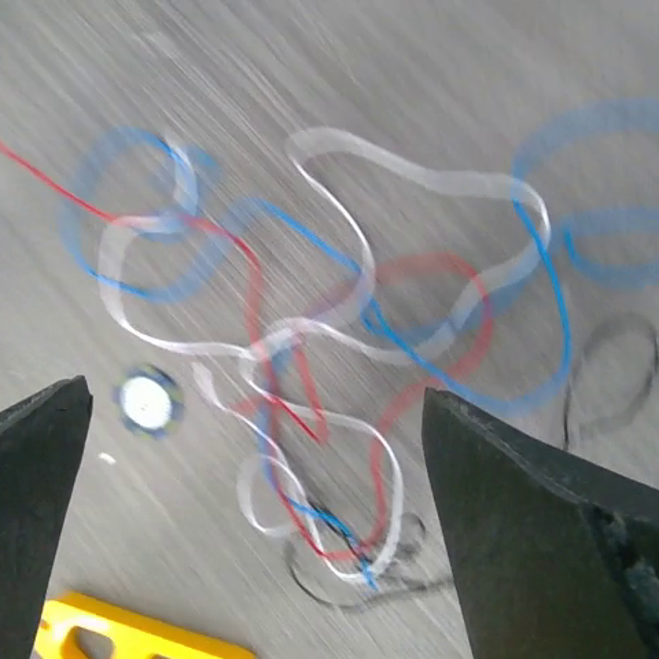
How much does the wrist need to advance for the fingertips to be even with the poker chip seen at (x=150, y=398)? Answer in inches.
4.1 in
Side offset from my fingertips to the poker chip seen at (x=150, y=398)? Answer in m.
0.063 m left
